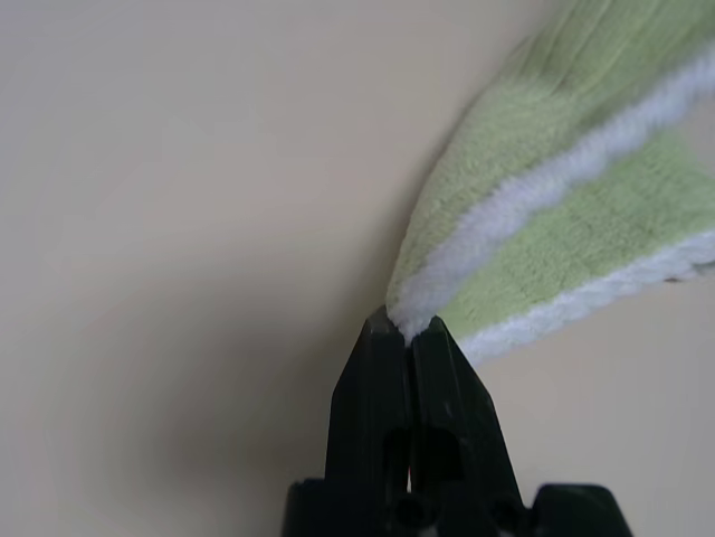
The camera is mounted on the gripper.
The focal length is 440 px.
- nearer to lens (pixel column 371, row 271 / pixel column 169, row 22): Pixel column 371, row 271
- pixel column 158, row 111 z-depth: 189 millimeters
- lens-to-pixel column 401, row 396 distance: 84 millimeters
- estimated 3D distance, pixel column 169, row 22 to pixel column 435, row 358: 218 millimeters
